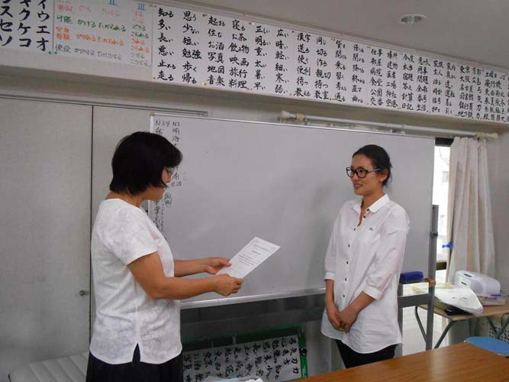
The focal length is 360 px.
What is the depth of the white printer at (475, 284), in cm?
279.5
